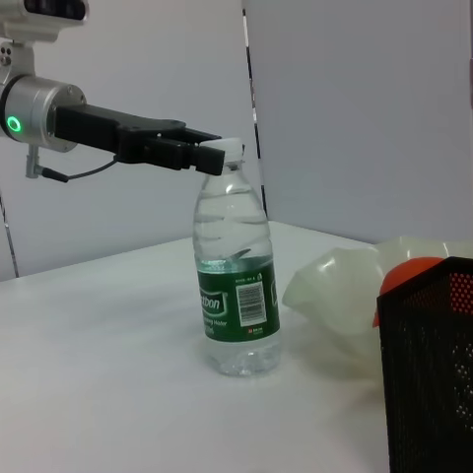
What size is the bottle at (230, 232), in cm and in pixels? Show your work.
Real size ≈ 17.7 cm
Edge pixels: (220, 140), (247, 375)
Size in the image = √((247 - 220)² + (375 - 140)²) = 237 px
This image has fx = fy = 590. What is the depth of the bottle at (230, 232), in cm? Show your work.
Distance from the camera = focal length · real size / size in the image = 590 · 17.7 / 237 = 44.1 cm
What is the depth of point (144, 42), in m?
0.86
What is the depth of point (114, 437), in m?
0.40
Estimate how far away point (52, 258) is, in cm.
87.7
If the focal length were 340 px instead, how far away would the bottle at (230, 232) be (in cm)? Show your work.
Distance from the camera = focal length · real size / size in the image = 340 · 17.7 / 237 = 25.4 cm
